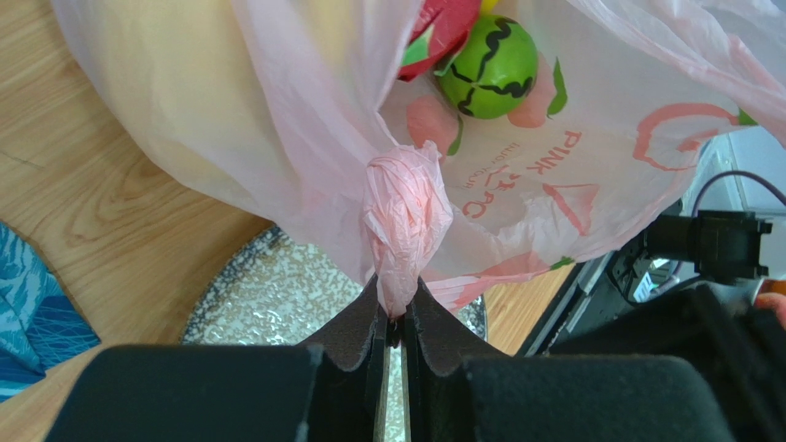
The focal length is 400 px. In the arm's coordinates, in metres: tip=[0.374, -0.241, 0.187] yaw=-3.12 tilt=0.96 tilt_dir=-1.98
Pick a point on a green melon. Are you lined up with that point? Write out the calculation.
Green melon: at (498, 65)
Where the gripper would land if lowered vertically: (283, 243)
Gap right in the picture: about 0.144 m
Gap up in the picture: about 0.135 m
Picture right, in the arm's axes = (cos(yaw), sin(yaw)) = (cos(-3.12), sin(-3.12)) = (-1.000, -0.022)
Picture up, in the arm's axes = (-sin(yaw), cos(yaw)) = (0.022, -1.000)
Move = gap right * picture right + gap up * picture up = 0.144 * (-1.000, -0.022) + 0.135 * (0.022, -1.000) = (-0.141, -0.138) m
Goal = tip + move = (0.374, -0.241) + (-0.141, -0.138) = (0.233, -0.379) m
Length of the move = sqrt((-0.141)^2 + (-0.138)^2) = 0.197 m
Lined up (within 0.02 m)? 0.197 >= 0.02, so no
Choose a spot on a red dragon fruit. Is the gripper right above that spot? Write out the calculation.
Red dragon fruit: at (438, 32)
Where the gripper would land if lowered vertically: (283, 243)
Gap right in the picture: about 0.080 m
Gap up in the picture: about 0.141 m
Picture right, in the arm's axes = (cos(yaw), sin(yaw)) = (cos(-3.12), sin(-3.12)) = (-1.000, -0.022)
Picture up, in the arm's axes = (-sin(yaw), cos(yaw)) = (0.022, -1.000)
Move = gap right * picture right + gap up * picture up = 0.080 * (-1.000, -0.022) + 0.141 * (0.022, -1.000) = (-0.077, -0.143) m
Goal = tip + move = (0.374, -0.241) + (-0.077, -0.143) = (0.297, -0.384) m
Length of the move = sqrt((-0.077)^2 + (-0.143)^2) = 0.162 m
Lined up (within 0.02 m)? 0.162 >= 0.02, so no
